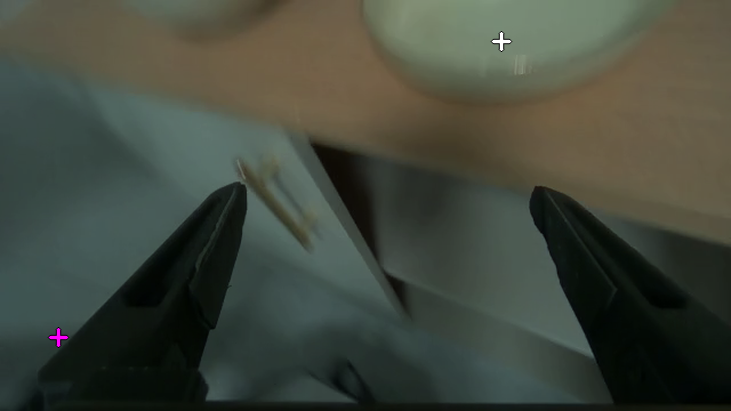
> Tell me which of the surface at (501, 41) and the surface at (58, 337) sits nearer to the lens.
Closer: the surface at (501, 41)
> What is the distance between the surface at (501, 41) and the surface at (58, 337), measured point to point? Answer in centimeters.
Somewhere around 76.6cm.
